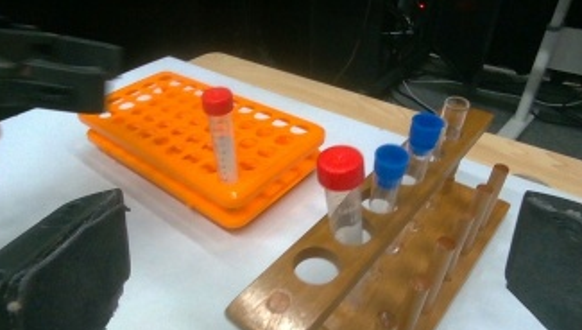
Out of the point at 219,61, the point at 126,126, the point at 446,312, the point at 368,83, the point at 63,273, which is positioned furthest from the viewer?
the point at 368,83

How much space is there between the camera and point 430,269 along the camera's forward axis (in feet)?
0.707

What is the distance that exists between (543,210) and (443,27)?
2.095 meters

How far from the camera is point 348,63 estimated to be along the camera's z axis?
1.676 meters

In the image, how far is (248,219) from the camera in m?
0.306

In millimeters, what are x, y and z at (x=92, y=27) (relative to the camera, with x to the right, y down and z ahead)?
(-593, -408, 1151)

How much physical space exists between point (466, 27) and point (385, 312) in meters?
1.765

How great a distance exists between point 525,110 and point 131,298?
5.497 ft

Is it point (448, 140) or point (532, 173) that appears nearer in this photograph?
point (448, 140)

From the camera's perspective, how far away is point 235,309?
16.5 centimetres

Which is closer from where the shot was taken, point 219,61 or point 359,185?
point 359,185

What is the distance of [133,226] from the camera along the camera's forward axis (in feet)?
1.075

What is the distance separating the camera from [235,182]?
294mm

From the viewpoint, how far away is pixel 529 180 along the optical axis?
1.298 ft

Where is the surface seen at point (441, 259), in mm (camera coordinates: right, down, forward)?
(80, 50, 207)

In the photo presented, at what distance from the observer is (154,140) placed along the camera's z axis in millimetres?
353

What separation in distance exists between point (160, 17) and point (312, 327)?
1424 mm

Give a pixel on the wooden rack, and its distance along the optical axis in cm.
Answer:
(380, 280), 25.9 cm
